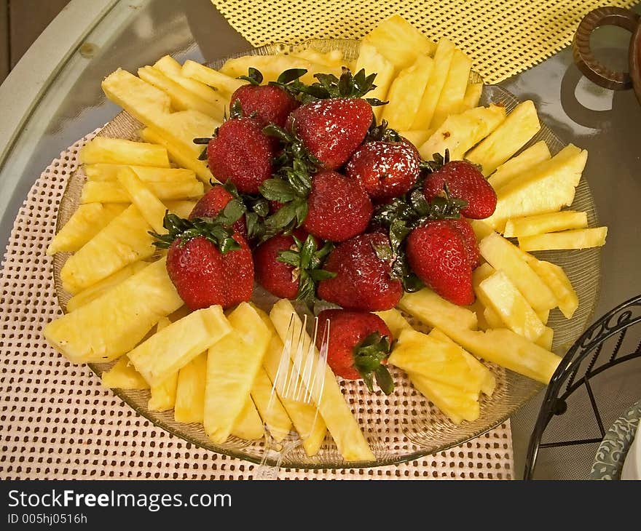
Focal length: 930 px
In the real world, how long is the strawberry calyx seen at (202, 228)? Use cm. 5.4
Depth estimate for the pineapple wedge seen at (329, 396), please. Use cm. 52.5
the clear plastic fork seen at (295, 388) how wide
Use cm. 2.9
Can the hand, opened 20 cm, get around the fruit platter seen at (328, 243)? Nope.
Let me know the depth of the fruit platter seen at (328, 243). Use cm. 55.5
How wide is the red strawberry seen at (360, 276) where the fingers would close on it? Use cm. 4.4
Any idea how wide the glass platter seen at (406, 406) is? Use cm. 29.7
depth from camera for the strawberry calyx seen at (202, 228)
Use cm. 52.5
